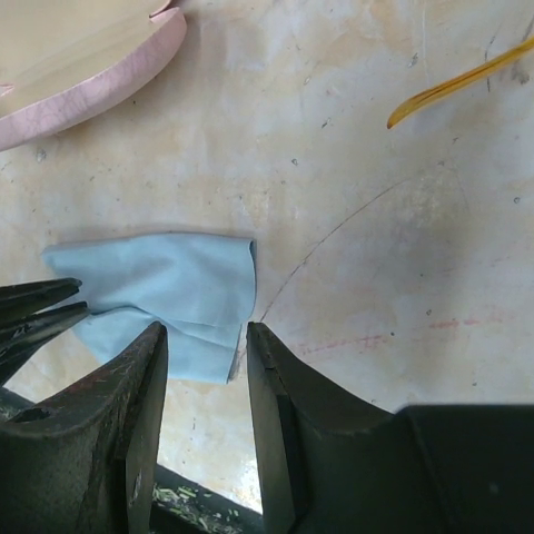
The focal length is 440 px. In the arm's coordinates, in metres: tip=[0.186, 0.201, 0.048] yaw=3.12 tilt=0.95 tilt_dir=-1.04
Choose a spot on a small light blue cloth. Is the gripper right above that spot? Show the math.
Small light blue cloth: at (189, 283)
Where the gripper would land: (266, 311)
Gap right in the picture ≈ -0.037 m
Gap up in the picture ≈ 0.009 m
Picture right, in the arm's axes = (cos(yaw), sin(yaw)) = (cos(3.12), sin(3.12)) = (-1.000, 0.022)
Picture up, in the arm's axes = (-sin(yaw), cos(yaw)) = (-0.022, -1.000)
Move = gap right × picture right + gap up × picture up = -0.037 × (-1.000, 0.022) + 0.009 × (-0.022, -1.000) = (0.037, -0.010) m
Target = tip + move = (0.186, 0.201) + (0.037, -0.010) = (0.223, 0.191) m
Distance to move = √(0.037² + (-0.010)²) = 0.038 m
Lined up (within 0.02 m)? 0.038 ≥ 0.02, so no
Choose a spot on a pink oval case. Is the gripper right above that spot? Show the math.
Pink oval case: at (70, 58)
Where the gripper would land: (266, 311)
Gap right in the picture ≈ -0.106 m
Gap up in the picture ≈ 0.118 m
Picture right, in the arm's axes = (cos(yaw), sin(yaw)) = (cos(3.12), sin(3.12)) = (-1.000, 0.022)
Picture up, in the arm's axes = (-sin(yaw), cos(yaw)) = (-0.022, -1.000)
Move = gap right × picture right + gap up × picture up = -0.106 × (-1.000, 0.022) + 0.118 × (-0.022, -1.000) = (0.103, -0.120) m
Target = tip + move = (0.186, 0.201) + (0.103, -0.120) = (0.289, 0.081) m
Distance to move = √(0.103² + (-0.120)²) = 0.158 m
Lined up (within 0.02 m)? 0.158 ≥ 0.02, so no
